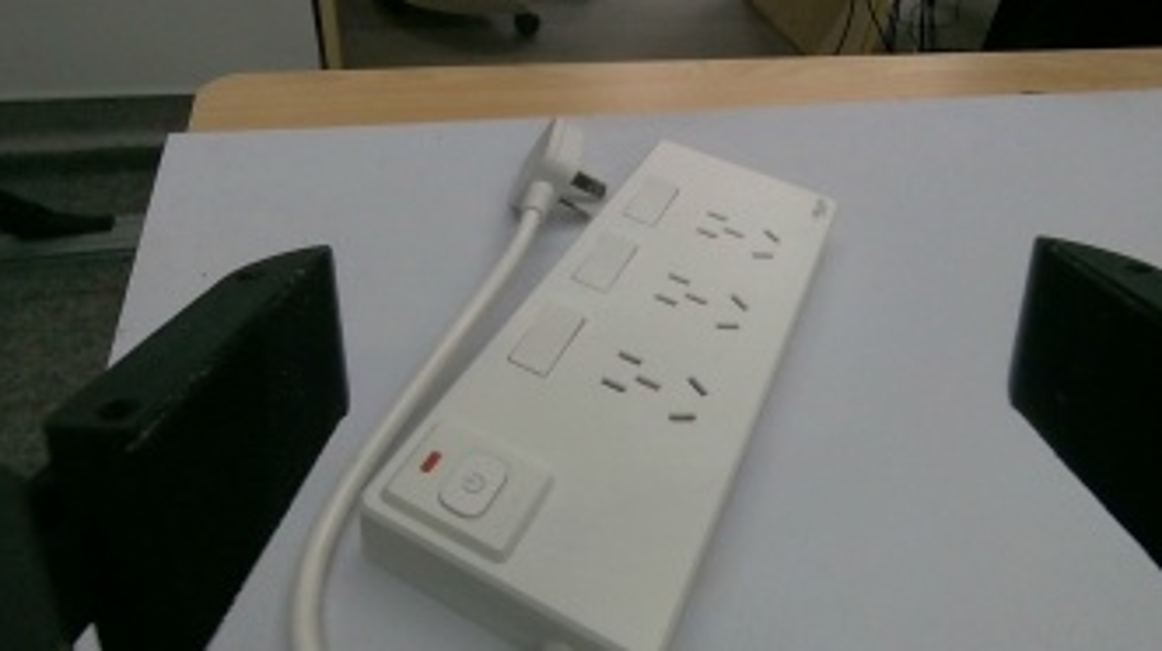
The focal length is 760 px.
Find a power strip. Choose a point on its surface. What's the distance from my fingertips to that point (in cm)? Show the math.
Where the fingertips would meet: at (663, 281), depth ≈ 11.4 cm
Power strip: at (544, 498), depth ≈ 20.4 cm
Forward = object depth − fingertip depth = 20.4 − 11.4 = 9.0 cm
Right of the fingertips ≈ -2.4 cm
Down from the fingertips ≈ 6.4 cm
Distance = √(forward² + right² + down²) = √(9.0² + (-2.4)² + 6.4²) = 11.3 cm
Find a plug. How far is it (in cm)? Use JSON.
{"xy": [554, 183], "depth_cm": 31.8}
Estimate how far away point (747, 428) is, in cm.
23.0
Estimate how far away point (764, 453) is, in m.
0.254
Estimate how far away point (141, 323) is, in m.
0.264
